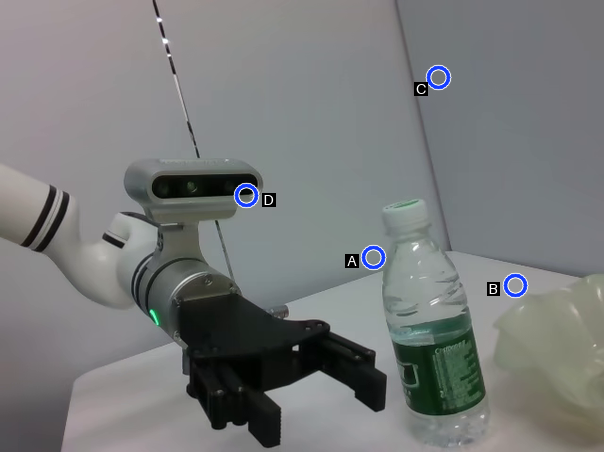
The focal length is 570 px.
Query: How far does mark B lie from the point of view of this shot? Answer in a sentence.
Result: That's 70.5 cm.
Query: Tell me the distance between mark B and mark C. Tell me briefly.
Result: roughly 32.3 cm
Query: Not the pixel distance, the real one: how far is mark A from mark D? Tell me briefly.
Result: Roughly 55.1 cm.
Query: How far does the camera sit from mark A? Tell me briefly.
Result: Roughly 92.0 cm from the viewpoint.
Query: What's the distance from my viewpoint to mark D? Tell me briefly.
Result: About 39.4 cm.
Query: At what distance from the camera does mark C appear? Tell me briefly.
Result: Roughly 83.3 cm.
